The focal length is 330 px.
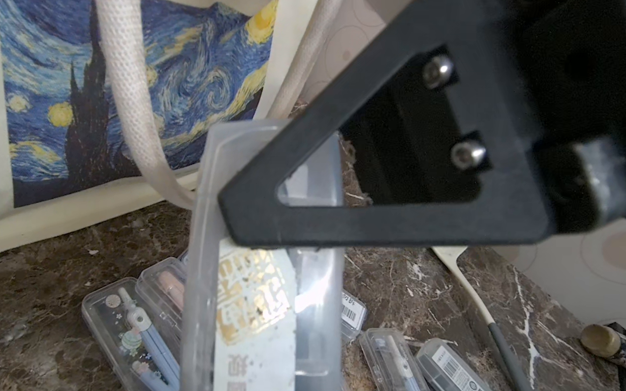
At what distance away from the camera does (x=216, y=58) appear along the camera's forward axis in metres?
0.26

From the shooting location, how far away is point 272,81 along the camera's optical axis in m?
0.33

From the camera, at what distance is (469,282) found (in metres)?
0.50

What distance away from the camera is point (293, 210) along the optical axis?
8.6 cm

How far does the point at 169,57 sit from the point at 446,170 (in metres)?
0.17

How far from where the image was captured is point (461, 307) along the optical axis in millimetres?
450

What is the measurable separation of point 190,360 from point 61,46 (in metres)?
0.16

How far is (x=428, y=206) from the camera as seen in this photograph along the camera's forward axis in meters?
0.09

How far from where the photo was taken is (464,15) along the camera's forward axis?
91mm

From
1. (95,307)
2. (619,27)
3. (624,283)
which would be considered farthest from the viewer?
(624,283)

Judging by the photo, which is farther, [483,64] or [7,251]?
[7,251]

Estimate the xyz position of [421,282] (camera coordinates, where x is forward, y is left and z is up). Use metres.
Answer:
(0.448, -0.132, -0.106)

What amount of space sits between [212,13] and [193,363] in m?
0.20

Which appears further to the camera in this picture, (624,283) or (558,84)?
(624,283)

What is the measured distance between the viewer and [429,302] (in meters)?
0.42

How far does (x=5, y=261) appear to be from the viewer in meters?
0.21

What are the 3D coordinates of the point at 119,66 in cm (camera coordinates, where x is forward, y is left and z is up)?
(12.6, 7.8, 4.9)

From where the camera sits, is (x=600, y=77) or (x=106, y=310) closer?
(x=600, y=77)

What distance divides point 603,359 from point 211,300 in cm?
62.9

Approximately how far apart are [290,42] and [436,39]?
0.26 meters

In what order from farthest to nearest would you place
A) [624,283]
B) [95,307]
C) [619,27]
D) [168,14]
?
[624,283]
[95,307]
[168,14]
[619,27]

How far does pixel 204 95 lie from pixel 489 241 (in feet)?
0.76

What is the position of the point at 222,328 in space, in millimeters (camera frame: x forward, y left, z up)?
(79, 23, -32)
